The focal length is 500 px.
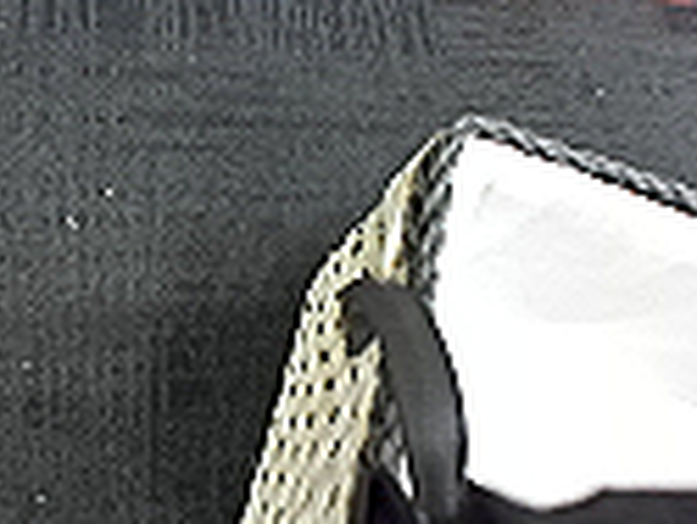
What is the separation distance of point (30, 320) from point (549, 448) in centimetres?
32.3

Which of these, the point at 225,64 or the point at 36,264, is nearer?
the point at 36,264

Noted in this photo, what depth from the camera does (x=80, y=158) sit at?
310mm

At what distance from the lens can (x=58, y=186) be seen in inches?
11.78

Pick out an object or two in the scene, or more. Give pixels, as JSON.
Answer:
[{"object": "black curved strip", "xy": [409, 393]}, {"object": "basket", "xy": [604, 320]}]

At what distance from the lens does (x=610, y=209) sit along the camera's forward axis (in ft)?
0.671

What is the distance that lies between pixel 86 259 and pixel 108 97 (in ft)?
0.385

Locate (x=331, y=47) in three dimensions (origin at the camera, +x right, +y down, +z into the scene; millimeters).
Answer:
(-14, -173, 407)

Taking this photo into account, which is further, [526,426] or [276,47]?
[276,47]

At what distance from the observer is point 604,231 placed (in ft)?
0.694

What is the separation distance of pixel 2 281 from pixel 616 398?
1.292 feet

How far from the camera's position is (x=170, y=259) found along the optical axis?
1.007ft

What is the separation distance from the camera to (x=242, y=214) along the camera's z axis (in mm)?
333

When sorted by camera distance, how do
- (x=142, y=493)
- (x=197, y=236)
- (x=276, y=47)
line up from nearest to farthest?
(x=142, y=493) < (x=197, y=236) < (x=276, y=47)

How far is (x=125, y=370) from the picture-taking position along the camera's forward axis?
27.7 centimetres

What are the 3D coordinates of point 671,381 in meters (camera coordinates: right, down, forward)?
(0.209, 0.078, 0.337)

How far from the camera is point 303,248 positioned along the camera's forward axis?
1.113ft
